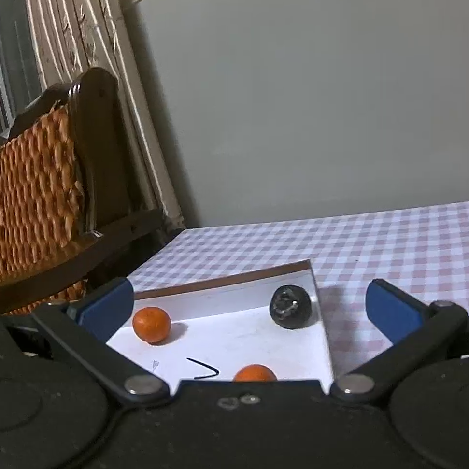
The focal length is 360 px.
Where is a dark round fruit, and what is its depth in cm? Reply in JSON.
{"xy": [290, 303], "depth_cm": 32.3}
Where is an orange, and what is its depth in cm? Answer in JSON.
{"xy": [150, 320], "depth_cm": 34.3}
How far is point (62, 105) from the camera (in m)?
0.699
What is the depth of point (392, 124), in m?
0.532
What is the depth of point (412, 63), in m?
0.487
